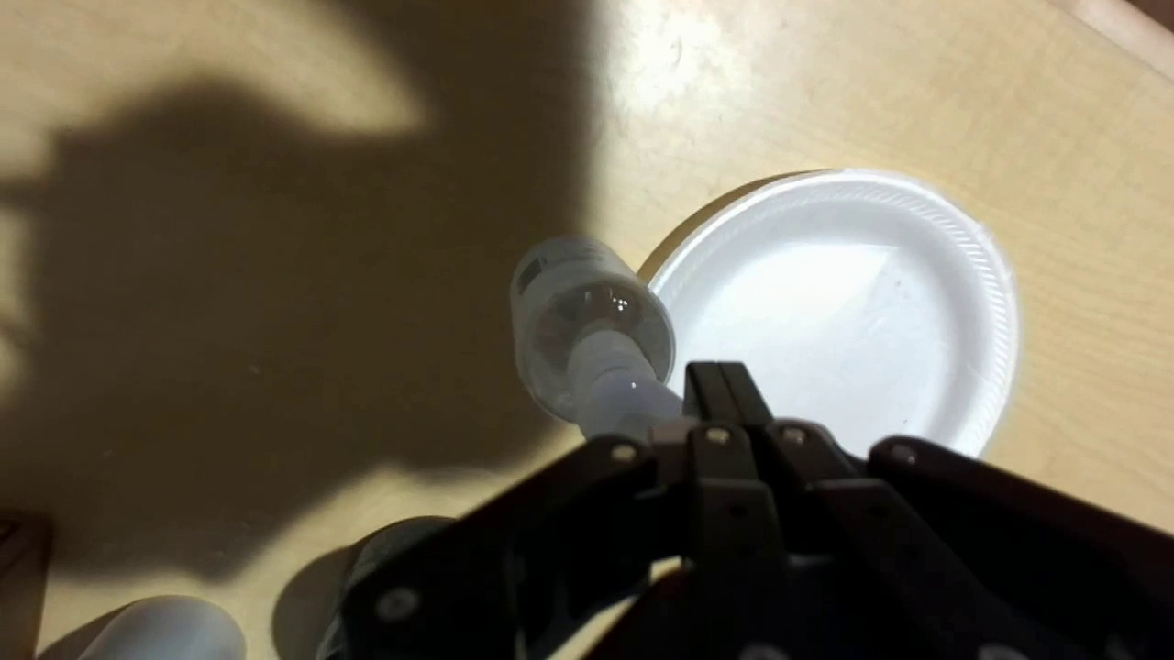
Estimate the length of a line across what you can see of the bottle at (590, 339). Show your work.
Real span ≈ 5.6 cm
Endpoints: (514, 349), (673, 330)
Apparent span = √((673 − 514)² + (349 − 330)²) = 160 px
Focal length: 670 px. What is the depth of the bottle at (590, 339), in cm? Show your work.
Distance = focal length × real span / apparent span = 670 × 5.6 / 160 = 23.4 cm
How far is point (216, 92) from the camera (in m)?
0.280
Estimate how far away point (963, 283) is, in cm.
35.0
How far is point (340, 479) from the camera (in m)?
0.339
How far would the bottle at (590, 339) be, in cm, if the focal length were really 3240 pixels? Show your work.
Distance = focal length × real span / apparent span = 3240 × 5.6 / 160 = 113.4 cm
